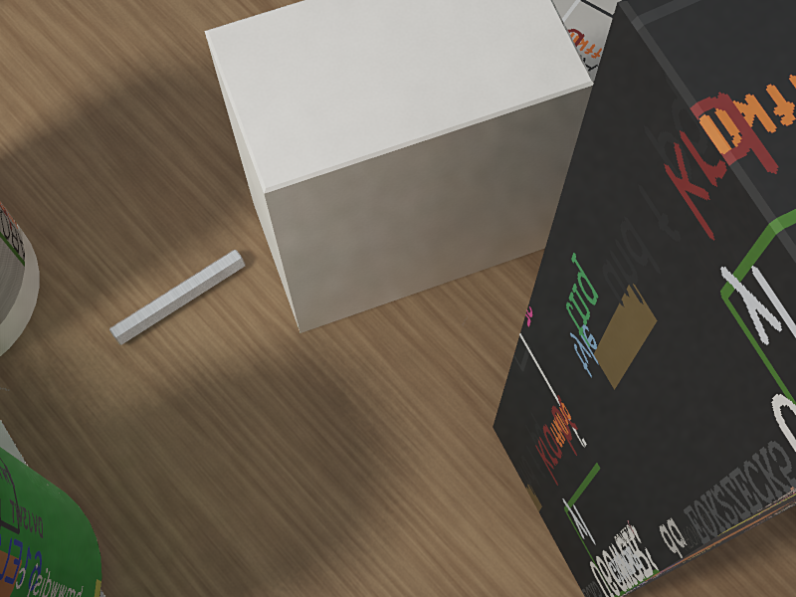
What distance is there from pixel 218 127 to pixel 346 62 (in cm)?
11.8

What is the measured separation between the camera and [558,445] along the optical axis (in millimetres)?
272

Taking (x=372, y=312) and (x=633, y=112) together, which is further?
(x=372, y=312)

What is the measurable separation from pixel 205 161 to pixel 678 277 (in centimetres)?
24.3

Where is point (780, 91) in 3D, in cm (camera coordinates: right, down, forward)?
(4.7, -2.6, 13.6)

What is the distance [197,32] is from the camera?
1.294 feet

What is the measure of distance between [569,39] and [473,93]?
0.029 metres

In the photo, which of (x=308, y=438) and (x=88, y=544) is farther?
(x=308, y=438)

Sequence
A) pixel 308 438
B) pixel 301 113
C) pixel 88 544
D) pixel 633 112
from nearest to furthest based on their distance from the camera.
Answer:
pixel 633 112 → pixel 301 113 → pixel 88 544 → pixel 308 438

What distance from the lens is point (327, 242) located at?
0.976ft

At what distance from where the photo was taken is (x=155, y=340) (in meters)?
0.352

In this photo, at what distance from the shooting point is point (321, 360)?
1.147 ft

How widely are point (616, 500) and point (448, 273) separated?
12.3cm

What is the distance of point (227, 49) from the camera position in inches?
10.79

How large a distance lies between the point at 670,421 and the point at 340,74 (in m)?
0.127

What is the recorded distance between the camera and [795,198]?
13.1cm

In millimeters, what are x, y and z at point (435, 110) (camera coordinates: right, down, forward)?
(9, -45, 267)

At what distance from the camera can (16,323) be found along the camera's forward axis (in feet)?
1.136

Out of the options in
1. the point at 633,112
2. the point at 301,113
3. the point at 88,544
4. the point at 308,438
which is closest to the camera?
the point at 633,112

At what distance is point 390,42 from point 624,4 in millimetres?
139

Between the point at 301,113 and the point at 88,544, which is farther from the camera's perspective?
the point at 88,544

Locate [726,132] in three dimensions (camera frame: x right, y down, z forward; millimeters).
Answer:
(40, -20, 134)

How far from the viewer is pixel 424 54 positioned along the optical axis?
273 mm
